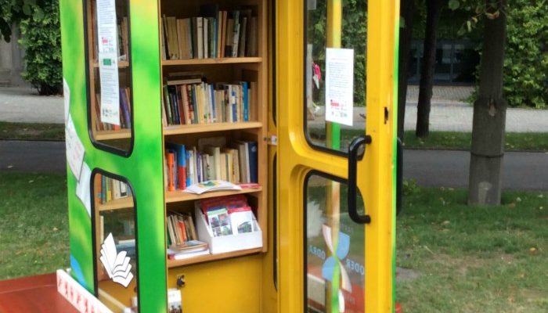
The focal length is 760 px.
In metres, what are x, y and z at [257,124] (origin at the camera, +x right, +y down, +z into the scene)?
(-0.09, -0.18, 4.29)

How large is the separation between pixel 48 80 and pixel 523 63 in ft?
43.6

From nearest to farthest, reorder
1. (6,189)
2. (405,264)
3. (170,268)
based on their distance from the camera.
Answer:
(170,268)
(405,264)
(6,189)

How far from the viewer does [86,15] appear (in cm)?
366

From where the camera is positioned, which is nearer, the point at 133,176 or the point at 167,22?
the point at 133,176

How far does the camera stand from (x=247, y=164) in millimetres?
4406

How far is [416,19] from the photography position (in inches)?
500

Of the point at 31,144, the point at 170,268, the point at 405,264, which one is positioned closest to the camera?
the point at 170,268

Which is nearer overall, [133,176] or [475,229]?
[133,176]

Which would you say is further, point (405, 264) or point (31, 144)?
point (31, 144)

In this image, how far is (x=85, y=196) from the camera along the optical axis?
3.80 meters

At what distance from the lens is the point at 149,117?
316 centimetres

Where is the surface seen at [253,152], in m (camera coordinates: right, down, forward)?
(-0.12, -0.02, 4.39)

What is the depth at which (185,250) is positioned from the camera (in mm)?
4191

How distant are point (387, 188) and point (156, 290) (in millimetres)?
1149

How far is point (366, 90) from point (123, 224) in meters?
1.45

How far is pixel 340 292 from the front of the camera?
3.26 m

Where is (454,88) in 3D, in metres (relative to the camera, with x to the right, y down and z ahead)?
(6.12, -2.30, 25.91)

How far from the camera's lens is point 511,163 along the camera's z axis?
1219 centimetres

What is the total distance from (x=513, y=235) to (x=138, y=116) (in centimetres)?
484

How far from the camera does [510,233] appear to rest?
716 centimetres

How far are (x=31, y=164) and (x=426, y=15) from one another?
22.5 feet

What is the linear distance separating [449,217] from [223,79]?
399 cm
